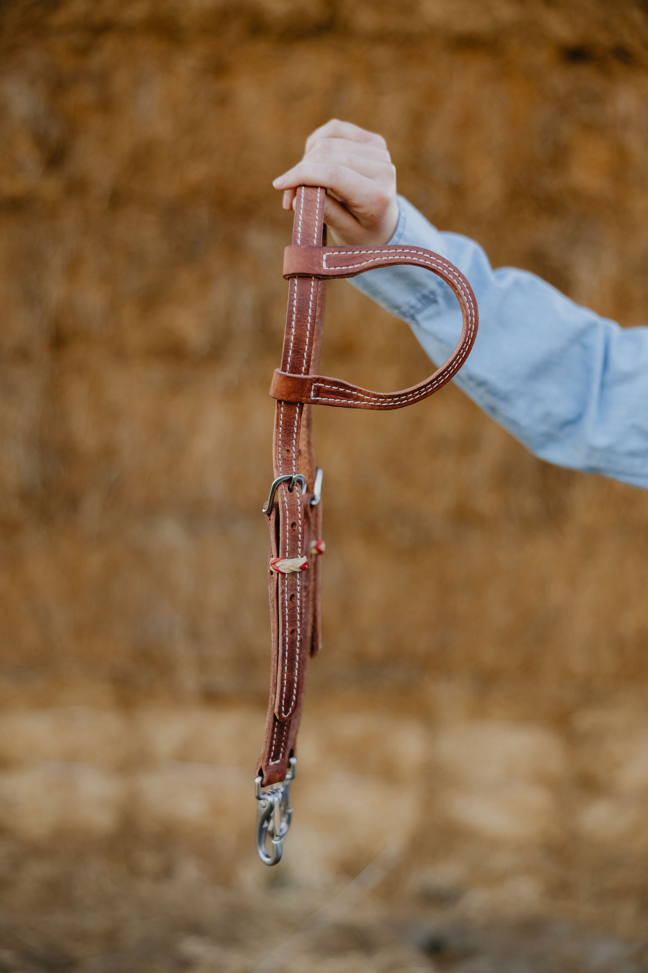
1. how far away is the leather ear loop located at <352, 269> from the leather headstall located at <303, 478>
15cm.
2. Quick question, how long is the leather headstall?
47cm.
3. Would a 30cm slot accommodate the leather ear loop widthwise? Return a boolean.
True
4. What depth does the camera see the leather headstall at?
61cm.
